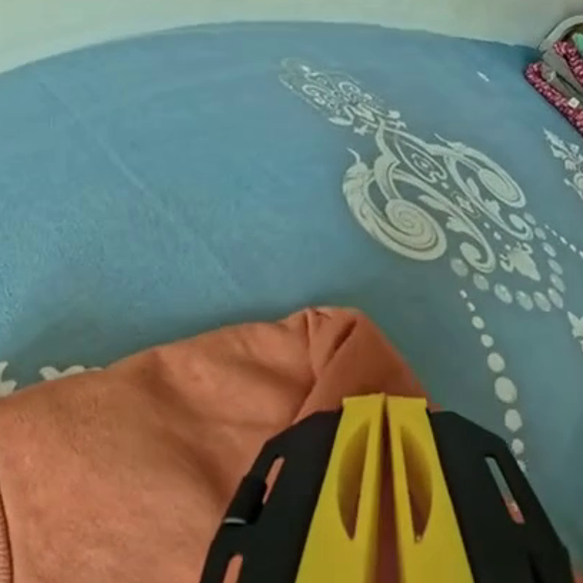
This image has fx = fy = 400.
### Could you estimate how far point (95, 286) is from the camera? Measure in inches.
The depth is 11.9 in.

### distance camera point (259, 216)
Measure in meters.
Roughly 0.384 m from the viewpoint.

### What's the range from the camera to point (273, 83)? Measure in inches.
Maybe 21.3 in.

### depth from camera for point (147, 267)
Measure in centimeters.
The camera is 32.2 cm from point (147, 267).

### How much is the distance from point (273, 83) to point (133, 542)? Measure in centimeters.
Approximately 54.9 cm.

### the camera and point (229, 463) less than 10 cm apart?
No

